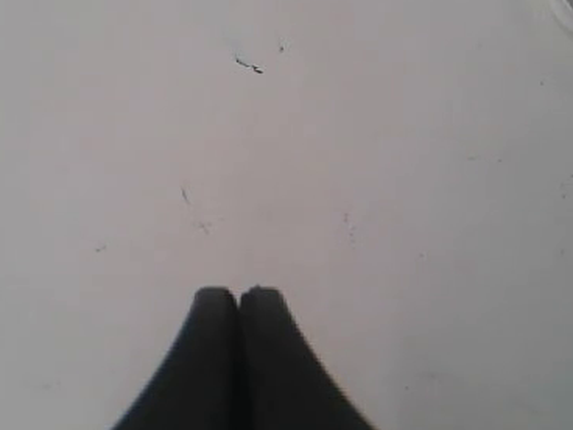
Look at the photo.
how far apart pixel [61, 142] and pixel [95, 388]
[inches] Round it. Just about 4 in.
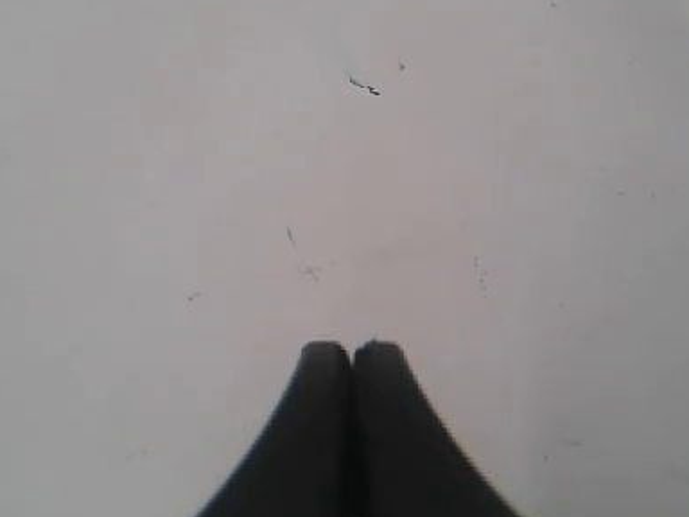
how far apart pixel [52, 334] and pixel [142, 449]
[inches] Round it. Just about 2 in.
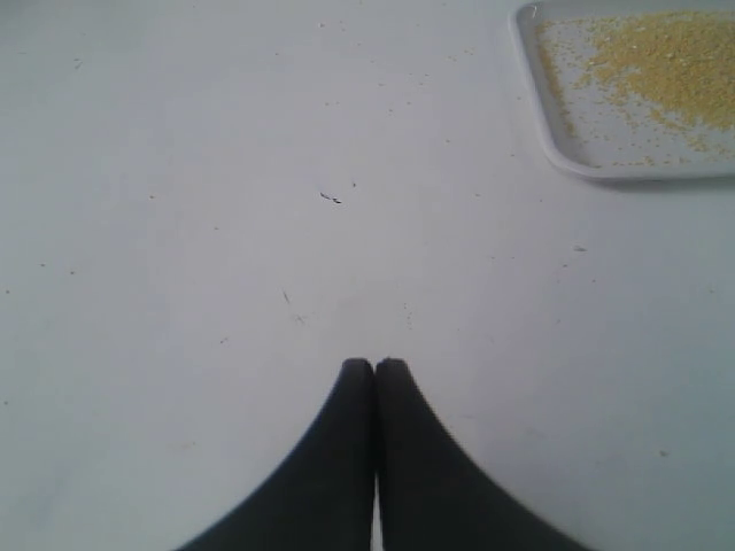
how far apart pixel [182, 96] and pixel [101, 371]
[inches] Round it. Just about 8 in.
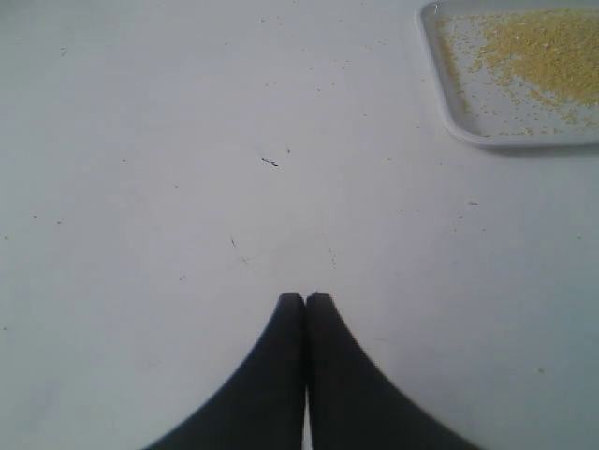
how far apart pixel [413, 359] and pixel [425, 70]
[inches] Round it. Just about 9 in.
